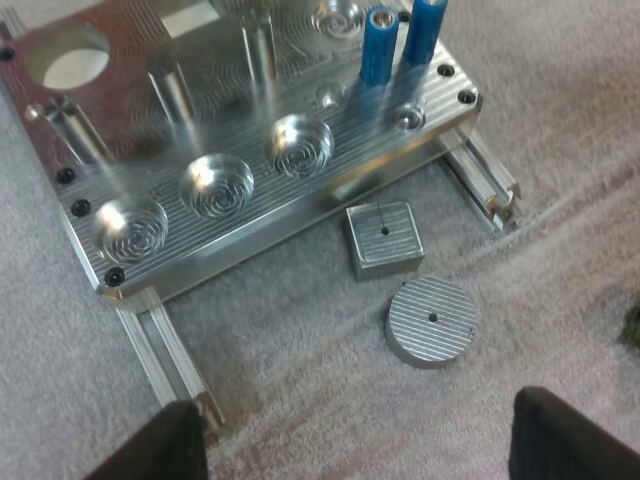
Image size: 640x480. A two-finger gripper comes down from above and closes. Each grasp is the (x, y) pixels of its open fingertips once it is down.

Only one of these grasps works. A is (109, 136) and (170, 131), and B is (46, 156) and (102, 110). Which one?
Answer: B

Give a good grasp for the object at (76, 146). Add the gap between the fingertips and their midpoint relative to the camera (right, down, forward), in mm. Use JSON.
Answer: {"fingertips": [[52, 138], [113, 135]], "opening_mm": 32, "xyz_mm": [-134, -61, 330]}

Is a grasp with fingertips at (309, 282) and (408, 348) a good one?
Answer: No

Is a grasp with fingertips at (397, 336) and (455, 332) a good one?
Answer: No

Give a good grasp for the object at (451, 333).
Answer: [[375, 295], [479, 361]]

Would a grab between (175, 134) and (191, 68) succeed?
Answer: Yes

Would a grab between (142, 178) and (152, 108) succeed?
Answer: No

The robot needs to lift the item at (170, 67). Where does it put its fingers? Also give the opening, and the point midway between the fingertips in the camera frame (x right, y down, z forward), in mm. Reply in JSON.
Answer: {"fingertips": [[133, 88], [217, 110]], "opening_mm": 49, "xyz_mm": [-88, -85, 341]}

